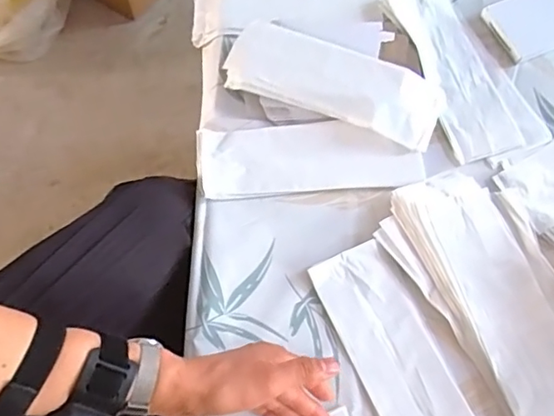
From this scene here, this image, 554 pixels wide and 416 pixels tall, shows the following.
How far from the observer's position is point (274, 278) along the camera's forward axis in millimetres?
596

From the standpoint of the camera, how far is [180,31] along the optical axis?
4.287 ft

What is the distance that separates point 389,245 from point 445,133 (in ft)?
0.54

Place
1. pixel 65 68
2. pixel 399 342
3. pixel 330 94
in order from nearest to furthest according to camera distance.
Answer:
pixel 399 342 < pixel 330 94 < pixel 65 68

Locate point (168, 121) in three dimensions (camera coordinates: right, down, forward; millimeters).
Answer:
(-240, -190, 1228)

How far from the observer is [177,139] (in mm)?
1212

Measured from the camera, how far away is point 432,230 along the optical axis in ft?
1.90

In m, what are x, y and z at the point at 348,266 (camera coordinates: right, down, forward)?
(0.076, 0.062, 0.589)

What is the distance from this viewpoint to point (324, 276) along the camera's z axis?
586mm

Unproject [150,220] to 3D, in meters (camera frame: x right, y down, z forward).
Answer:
(-0.135, 0.013, 0.592)

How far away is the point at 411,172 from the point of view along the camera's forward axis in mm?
636

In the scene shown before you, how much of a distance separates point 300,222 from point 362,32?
0.844ft

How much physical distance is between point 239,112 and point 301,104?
0.08m

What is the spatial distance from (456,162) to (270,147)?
0.713 feet

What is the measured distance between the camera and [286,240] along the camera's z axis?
24.15 inches

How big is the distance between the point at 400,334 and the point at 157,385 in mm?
264

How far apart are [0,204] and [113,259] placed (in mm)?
758

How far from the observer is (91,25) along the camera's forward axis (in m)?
1.32

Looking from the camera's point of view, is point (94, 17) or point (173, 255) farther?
point (94, 17)

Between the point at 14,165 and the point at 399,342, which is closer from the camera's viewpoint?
the point at 399,342

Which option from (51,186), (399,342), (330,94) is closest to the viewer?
(399,342)

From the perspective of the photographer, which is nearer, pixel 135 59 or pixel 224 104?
pixel 224 104

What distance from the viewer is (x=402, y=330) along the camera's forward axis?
0.56 m
